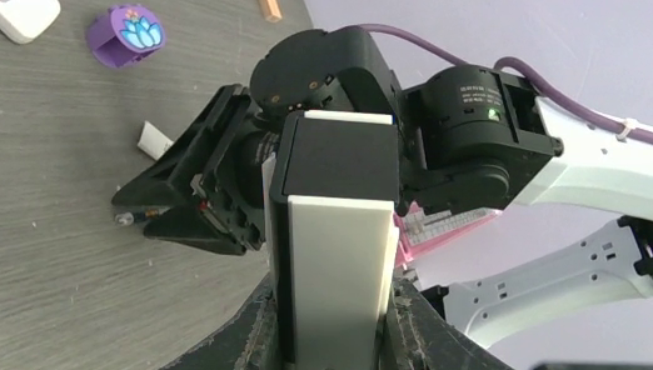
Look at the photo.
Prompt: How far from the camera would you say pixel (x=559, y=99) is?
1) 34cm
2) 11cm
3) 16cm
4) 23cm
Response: 1

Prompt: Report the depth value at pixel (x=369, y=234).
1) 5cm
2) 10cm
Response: 2

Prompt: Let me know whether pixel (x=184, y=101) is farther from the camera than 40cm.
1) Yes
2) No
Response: 1

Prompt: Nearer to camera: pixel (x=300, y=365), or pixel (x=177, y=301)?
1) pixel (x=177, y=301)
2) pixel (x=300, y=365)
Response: 2

